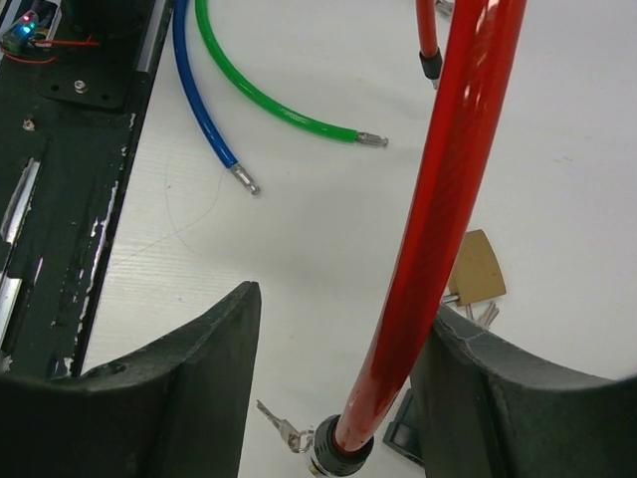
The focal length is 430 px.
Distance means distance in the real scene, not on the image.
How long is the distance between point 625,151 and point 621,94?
0.308ft

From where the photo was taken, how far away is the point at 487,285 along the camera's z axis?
1.293 feet

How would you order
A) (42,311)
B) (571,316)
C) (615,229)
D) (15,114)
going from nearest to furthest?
(42,311), (15,114), (571,316), (615,229)

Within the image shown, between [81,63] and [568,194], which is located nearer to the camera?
[81,63]

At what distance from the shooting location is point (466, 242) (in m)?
0.404

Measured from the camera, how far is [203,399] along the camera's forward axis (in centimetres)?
8.6

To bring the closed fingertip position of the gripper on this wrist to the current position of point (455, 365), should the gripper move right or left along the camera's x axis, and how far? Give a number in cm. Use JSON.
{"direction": "right", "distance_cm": 2.2}

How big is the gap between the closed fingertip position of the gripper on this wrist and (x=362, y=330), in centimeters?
23.1

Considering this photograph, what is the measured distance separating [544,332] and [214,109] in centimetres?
38.4

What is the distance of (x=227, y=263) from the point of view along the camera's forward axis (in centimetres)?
36.5

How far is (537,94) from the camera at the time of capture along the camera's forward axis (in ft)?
1.698

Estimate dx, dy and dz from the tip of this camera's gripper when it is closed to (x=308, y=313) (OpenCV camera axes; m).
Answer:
(-0.013, 0.045, 0.215)

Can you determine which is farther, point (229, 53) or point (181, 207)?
point (229, 53)

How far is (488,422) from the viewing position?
0.214 feet

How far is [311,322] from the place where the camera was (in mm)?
362

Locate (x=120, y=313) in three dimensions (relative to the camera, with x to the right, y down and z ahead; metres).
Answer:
(-0.151, 0.057, 0.334)

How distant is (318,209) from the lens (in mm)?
400

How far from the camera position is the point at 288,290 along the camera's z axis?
36.8 centimetres

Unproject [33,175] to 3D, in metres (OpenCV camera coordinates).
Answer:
(-0.228, -0.051, 0.352)

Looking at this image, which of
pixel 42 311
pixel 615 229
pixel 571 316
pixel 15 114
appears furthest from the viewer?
pixel 615 229

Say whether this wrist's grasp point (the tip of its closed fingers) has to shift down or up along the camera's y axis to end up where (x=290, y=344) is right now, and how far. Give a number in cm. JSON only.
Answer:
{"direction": "down", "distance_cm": 6.9}

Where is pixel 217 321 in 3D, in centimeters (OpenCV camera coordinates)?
(-2.4, 2.0, 10.5)

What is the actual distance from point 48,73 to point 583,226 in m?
0.549

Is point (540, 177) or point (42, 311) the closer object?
point (42, 311)

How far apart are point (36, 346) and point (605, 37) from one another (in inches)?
29.90

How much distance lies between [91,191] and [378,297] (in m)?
0.258
